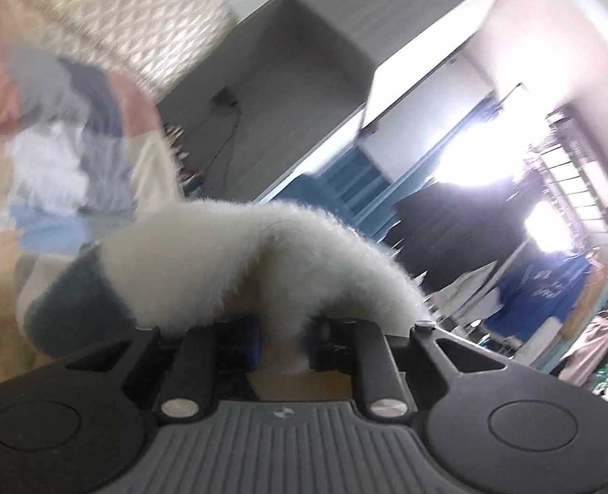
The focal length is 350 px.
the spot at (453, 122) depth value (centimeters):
221.8
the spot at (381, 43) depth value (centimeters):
110.2
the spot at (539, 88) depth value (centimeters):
174.5
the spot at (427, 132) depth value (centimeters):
222.7
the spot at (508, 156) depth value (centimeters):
213.9
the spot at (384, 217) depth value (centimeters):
230.0
